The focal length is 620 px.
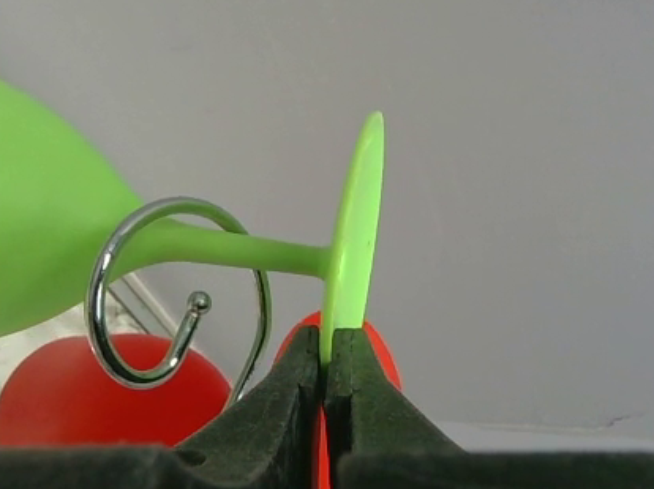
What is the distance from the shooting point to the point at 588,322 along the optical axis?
46.3cm

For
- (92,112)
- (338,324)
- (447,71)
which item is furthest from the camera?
(92,112)

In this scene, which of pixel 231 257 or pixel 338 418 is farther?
pixel 231 257

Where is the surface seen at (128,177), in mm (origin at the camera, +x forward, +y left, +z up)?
(501, 157, 53)

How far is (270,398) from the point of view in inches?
3.80

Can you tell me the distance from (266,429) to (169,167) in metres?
0.419

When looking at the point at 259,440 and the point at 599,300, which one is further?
the point at 599,300

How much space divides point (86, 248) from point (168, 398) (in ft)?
0.415

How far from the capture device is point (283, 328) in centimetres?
59.3

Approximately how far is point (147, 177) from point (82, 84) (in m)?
0.084

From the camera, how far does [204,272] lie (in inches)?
22.11

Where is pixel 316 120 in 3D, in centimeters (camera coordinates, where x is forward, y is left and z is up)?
(40.7, 0.6, 8.0)

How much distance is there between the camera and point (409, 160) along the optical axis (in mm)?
407

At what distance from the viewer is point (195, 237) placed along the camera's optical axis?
155mm

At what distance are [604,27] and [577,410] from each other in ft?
1.181

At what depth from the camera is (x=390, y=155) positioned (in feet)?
1.338

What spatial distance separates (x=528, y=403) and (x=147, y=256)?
1.587 ft

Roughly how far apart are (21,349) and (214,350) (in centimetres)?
21.6

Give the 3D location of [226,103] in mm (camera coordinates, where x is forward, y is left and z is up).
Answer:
(419, 66, 94)

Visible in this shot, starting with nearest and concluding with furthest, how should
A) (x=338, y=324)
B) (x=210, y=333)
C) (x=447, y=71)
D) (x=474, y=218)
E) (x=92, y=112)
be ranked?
(x=338, y=324) → (x=447, y=71) → (x=474, y=218) → (x=92, y=112) → (x=210, y=333)

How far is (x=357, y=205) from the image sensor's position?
14.6 centimetres

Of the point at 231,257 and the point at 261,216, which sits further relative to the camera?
the point at 261,216

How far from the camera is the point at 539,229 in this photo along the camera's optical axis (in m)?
0.415
